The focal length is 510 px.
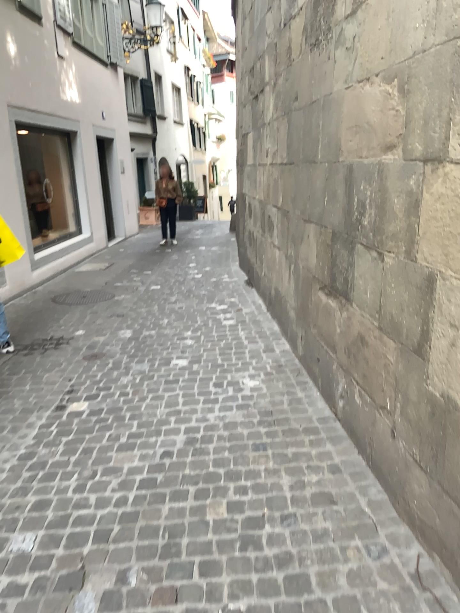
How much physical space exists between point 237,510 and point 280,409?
3.04ft

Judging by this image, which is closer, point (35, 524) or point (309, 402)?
point (35, 524)

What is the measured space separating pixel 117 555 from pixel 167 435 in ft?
2.87

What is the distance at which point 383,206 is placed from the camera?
2.11 m

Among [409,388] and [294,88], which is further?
[294,88]

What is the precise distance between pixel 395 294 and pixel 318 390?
1301 millimetres

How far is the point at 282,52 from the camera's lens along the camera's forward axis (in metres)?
3.85

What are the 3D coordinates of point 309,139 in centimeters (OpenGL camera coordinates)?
(49, 99, -316)

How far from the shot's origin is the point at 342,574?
178 centimetres

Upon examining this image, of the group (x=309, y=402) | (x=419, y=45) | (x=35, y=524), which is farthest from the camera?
(x=309, y=402)

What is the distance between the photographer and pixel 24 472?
8.56ft

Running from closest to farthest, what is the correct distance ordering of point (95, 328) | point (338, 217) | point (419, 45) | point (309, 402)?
point (419, 45)
point (338, 217)
point (309, 402)
point (95, 328)

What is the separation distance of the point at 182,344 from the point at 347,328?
75.2 inches

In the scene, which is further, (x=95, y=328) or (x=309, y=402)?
(x=95, y=328)

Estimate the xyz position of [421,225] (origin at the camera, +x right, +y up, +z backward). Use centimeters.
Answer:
(67, 26, -178)

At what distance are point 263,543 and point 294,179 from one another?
7.91 ft

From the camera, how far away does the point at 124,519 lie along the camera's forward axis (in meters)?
2.17

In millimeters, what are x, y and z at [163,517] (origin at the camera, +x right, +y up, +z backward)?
(-279, -918, -2162)

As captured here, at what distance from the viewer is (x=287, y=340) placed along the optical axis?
13.5 feet

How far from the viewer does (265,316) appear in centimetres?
484

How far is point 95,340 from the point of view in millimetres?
4508

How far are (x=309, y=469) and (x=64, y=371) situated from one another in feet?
7.22

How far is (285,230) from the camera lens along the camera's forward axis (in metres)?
3.98
